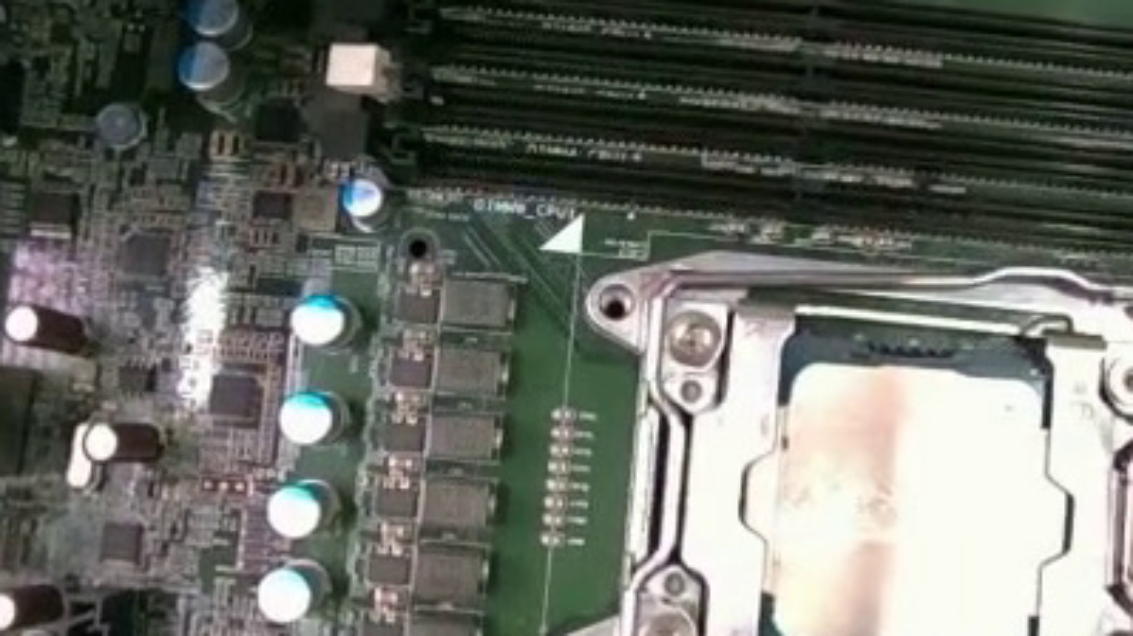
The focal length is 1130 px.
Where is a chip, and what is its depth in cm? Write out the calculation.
Location: (472, 299)
Opposite edges: (444, 303), (515, 303)
Size in pixels = 515 − 444 = 71 px
Physical size ≈ 1.1 cm
Distance = focal length × physical size / size in pixels = 1130 × 1.1 / 71 = 17.5 cm
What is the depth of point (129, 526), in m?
0.175
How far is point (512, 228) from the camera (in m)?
0.182
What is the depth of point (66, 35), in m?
0.183
